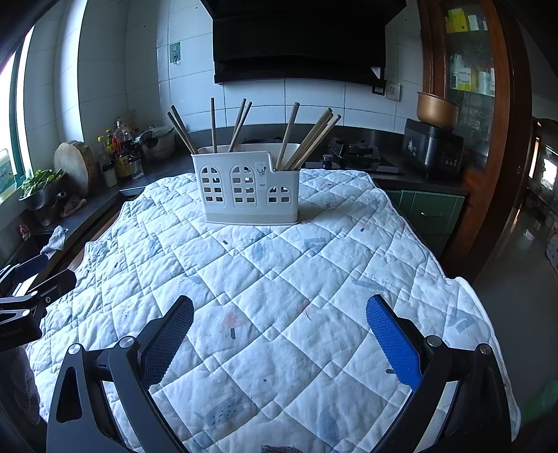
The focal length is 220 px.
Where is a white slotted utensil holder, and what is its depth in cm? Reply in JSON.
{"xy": [241, 189], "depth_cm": 37.5}
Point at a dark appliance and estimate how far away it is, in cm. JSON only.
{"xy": [431, 148], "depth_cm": 68.6}
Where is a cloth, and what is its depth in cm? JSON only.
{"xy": [279, 359], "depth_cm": 20.1}
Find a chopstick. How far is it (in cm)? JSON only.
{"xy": [332, 123], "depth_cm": 26.5}
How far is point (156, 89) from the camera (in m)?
0.889
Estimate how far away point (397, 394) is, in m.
0.150
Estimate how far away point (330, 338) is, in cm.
21.8
